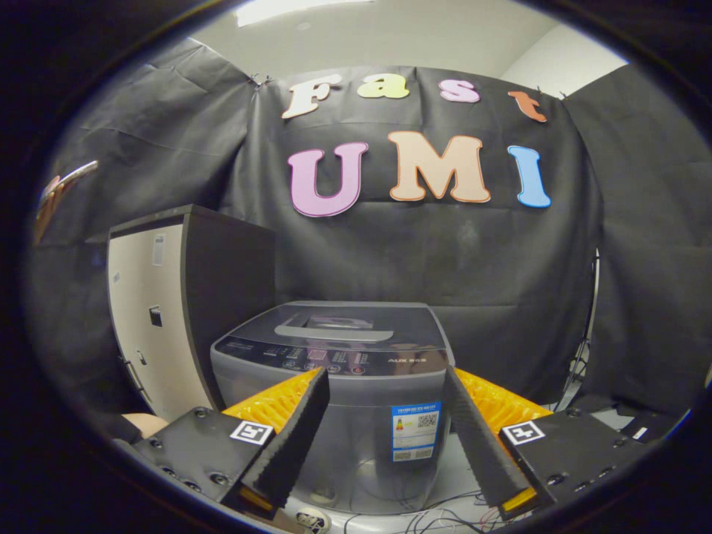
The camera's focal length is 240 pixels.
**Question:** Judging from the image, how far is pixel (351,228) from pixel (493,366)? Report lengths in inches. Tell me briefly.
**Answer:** Around 29.8 inches, point to point.

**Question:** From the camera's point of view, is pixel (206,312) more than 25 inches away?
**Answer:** no

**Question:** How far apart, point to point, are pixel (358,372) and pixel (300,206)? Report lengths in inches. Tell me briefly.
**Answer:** Roughly 27.9 inches.

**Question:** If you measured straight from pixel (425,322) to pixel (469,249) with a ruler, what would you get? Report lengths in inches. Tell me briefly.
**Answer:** Close to 16.1 inches.

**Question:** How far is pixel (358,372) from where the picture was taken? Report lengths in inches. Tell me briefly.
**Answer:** Maybe 10.3 inches.

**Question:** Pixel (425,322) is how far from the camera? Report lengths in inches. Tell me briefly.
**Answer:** Roughly 17.0 inches from the viewpoint.

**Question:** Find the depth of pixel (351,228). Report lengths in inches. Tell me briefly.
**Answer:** 30.9 inches.

